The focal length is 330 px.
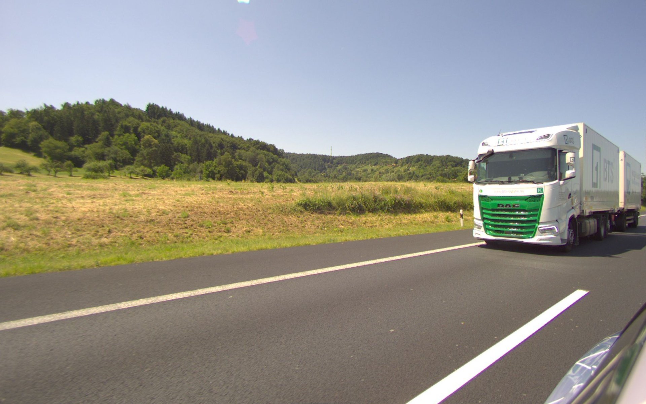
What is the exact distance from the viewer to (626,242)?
40.7ft

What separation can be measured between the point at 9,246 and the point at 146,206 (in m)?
4.75

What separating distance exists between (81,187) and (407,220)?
1779 centimetres

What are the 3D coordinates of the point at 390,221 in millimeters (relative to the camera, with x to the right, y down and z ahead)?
(4183, 1284, 19514)

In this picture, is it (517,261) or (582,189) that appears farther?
(582,189)

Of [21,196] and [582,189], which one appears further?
[21,196]

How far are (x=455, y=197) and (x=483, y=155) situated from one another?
17.1m

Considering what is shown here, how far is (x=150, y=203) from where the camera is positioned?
1410cm

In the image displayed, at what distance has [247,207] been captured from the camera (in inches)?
609

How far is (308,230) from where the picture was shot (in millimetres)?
15085

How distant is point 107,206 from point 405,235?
12.0 meters

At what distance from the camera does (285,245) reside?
413 inches

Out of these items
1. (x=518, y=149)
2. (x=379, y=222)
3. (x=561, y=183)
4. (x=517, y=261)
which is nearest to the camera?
(x=517, y=261)

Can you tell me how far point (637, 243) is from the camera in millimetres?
12087

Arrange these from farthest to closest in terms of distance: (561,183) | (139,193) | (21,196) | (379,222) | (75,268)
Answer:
1. (379,222)
2. (139,193)
3. (21,196)
4. (561,183)
5. (75,268)

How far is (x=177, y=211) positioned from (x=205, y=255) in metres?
5.65

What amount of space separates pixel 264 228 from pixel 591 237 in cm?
1333

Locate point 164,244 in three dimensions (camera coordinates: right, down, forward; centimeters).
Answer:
(-483, 139, 1044)

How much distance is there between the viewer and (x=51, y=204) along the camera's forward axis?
39.4ft

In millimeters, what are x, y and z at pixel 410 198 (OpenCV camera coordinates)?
(6275, 10, 22708)

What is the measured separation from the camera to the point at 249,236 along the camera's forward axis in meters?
12.9

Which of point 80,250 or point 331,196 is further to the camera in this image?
point 331,196

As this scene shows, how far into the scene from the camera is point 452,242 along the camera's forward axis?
1208cm
